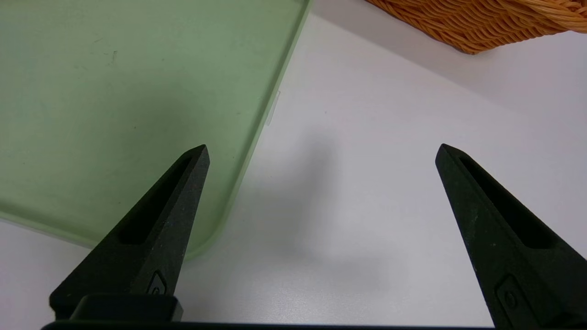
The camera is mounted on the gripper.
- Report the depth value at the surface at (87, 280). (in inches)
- Around 2.4 inches.
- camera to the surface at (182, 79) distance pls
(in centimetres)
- Around 20.5 centimetres.
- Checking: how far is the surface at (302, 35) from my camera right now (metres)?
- Around 0.246 metres.
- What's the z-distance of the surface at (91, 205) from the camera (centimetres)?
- Around 16.9 centimetres.
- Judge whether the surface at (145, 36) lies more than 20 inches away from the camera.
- No.
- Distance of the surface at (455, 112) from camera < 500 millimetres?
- Yes.
